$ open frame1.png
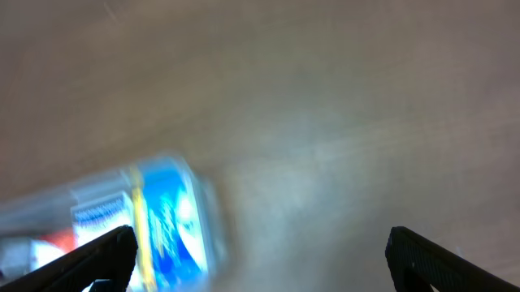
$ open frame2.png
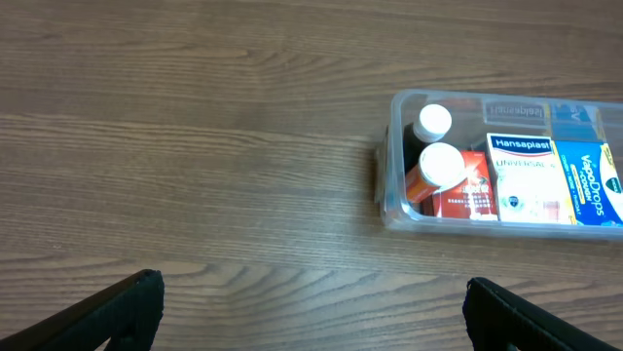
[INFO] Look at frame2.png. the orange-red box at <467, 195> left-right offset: 7 inches right
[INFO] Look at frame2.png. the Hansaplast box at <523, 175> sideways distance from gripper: 9 inches right
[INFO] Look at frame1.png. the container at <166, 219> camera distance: 12 inches
